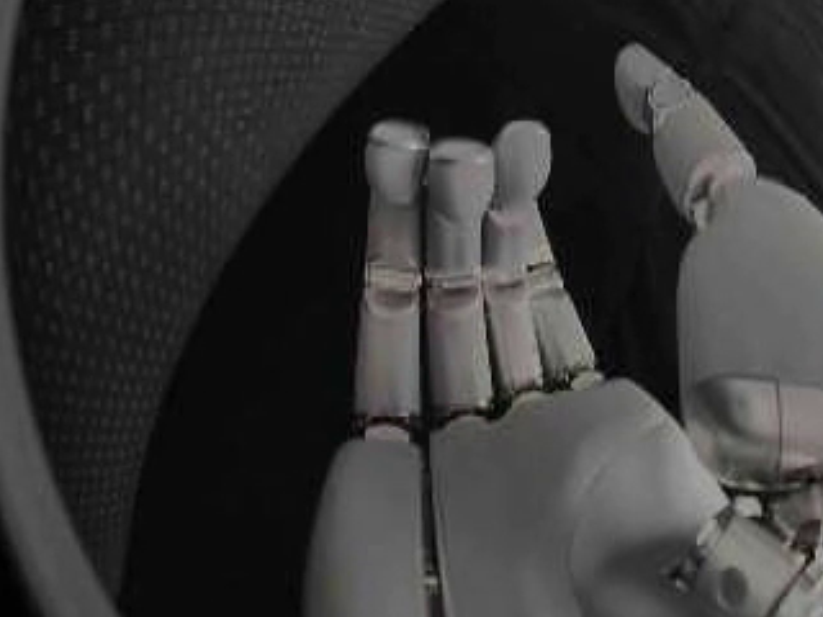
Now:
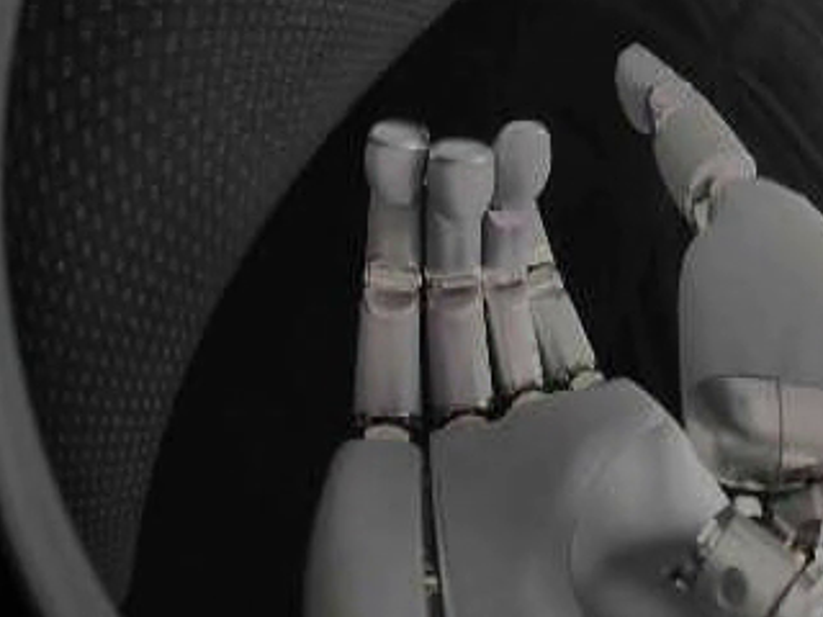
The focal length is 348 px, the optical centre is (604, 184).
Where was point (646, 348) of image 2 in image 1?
[636, 350]
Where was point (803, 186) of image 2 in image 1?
[802, 186]
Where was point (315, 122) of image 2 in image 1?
[298, 125]
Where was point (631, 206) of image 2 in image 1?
[619, 209]
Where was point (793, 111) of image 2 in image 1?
[783, 114]
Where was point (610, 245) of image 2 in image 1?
[599, 248]
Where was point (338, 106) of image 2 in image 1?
[321, 110]
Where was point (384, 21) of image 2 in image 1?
[367, 25]
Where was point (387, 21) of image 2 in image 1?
[369, 25]
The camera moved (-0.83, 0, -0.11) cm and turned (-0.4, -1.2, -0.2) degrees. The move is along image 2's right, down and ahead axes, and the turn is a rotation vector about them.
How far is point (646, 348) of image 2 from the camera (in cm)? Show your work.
In image 1: (636, 350)
Lens distortion: too large to triangulate
Estimated depth ≈ 57.6 cm
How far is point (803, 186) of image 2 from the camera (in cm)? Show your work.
In image 1: (802, 186)
Lens distortion: too large to triangulate
Estimated depth ≈ 86.1 cm
